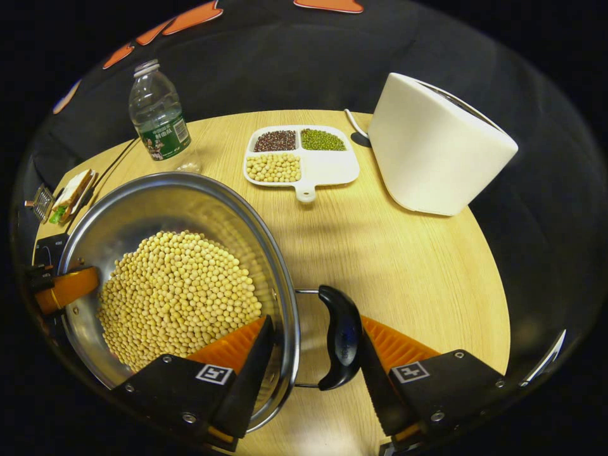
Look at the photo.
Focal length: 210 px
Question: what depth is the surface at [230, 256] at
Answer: about 19.6 cm

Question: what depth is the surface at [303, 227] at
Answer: about 26.2 cm

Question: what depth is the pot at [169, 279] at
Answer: about 17.5 cm

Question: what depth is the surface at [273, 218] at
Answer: about 26.6 cm

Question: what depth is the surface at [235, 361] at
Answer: about 7.9 cm

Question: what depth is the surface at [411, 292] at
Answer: about 22.0 cm

